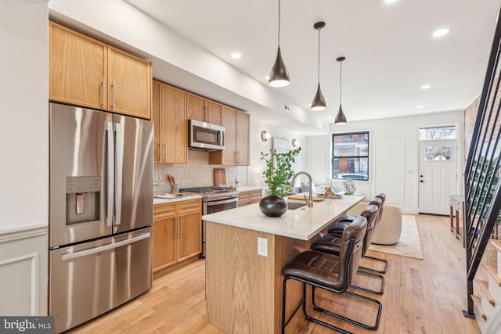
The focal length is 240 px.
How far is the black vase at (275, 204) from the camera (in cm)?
189.6
